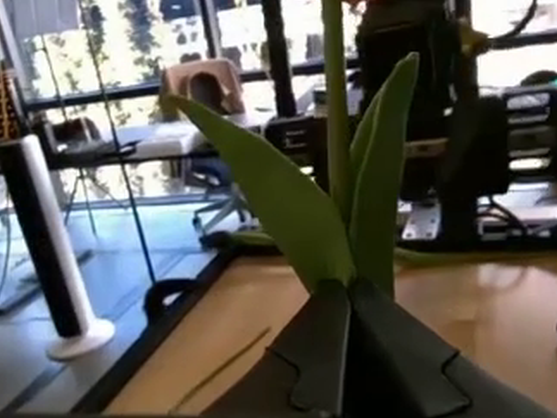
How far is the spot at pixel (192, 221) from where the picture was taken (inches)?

143.3

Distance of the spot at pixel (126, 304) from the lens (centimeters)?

274.2

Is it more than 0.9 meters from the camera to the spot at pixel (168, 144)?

Yes.

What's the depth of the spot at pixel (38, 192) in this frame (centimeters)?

220.4

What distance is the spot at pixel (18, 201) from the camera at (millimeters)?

2206

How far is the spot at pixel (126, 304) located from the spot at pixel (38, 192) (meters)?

0.782

